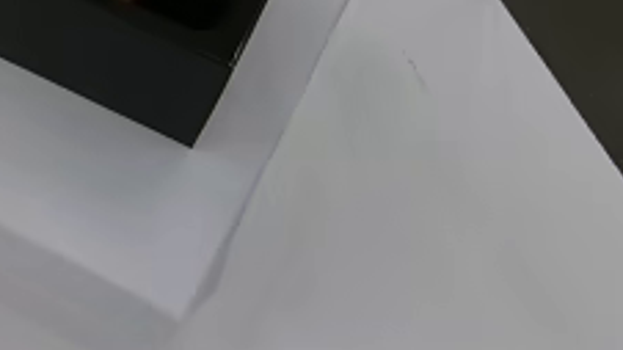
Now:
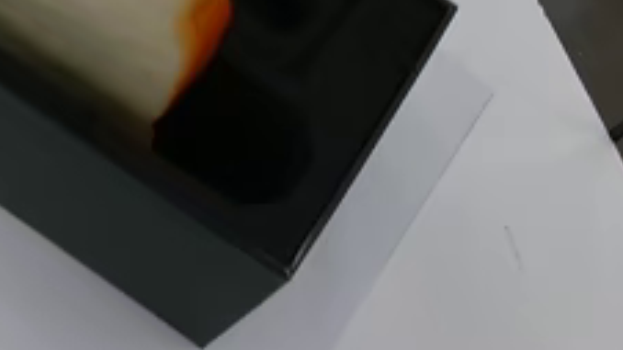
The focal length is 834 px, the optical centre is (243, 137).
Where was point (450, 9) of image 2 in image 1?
out of view
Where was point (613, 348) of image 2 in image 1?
[501, 135]
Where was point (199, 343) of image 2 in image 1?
[188, 143]
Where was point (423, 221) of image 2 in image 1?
[344, 65]
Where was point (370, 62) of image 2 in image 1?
out of view
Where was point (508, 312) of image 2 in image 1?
[417, 121]
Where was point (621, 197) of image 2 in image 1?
[497, 23]
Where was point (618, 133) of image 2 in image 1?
out of view
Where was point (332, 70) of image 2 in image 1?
out of view
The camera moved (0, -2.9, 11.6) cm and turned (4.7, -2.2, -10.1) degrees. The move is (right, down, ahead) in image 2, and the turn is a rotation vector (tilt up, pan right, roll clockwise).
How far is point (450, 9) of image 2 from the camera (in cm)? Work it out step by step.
Match in image 1: out of view, so can't triangulate
Estimated depth ≈ 22.0 cm
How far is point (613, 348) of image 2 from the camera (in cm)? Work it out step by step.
Match in image 1: (501, 135)
Lens distortion: small
With the camera's turn undone = (501, 135) rotated by (-4.7, 2.2, 10.1) degrees = (528, 253)
Disparity in y = 253 − 348 = -95 px
Pixels from centre = 253 − 137 = 116 px
Depth = (focal length × move down − pixels from centre × move ahead) / disparity = (834 × (-2.9) − 116 × 11.6) / (-95) = (-2418.6 − 1345.6) / (-95) = -3764.2 / (-95) = 39.6 cm
